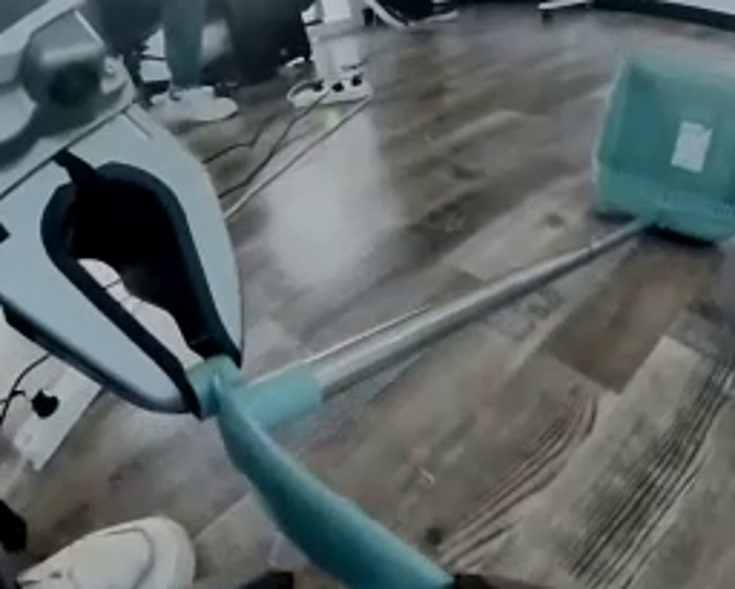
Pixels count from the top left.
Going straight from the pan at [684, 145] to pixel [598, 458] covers 19.2 inches.
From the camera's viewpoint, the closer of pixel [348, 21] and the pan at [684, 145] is the pan at [684, 145].
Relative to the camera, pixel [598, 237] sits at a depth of 23.3 inches.
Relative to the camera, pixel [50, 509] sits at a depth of 15.9 inches.
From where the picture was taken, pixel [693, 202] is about 21.3 inches away.
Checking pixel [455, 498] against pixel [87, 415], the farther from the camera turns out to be pixel [87, 415].
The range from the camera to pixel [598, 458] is 13.6 inches.
